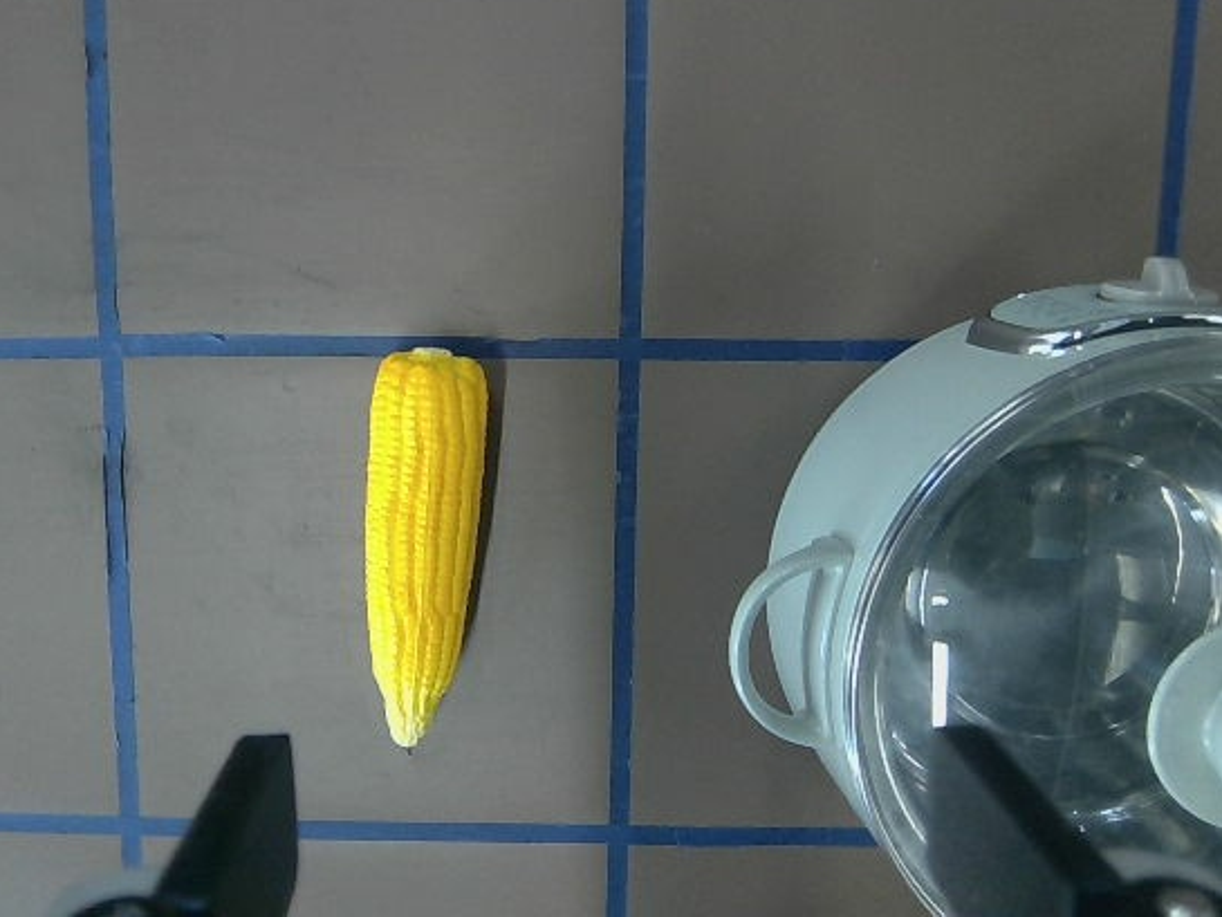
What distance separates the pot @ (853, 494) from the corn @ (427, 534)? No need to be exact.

17 centimeters or so.

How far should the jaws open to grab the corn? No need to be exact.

Best guess: 5 centimeters.

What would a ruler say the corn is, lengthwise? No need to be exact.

18 centimeters, roughly.

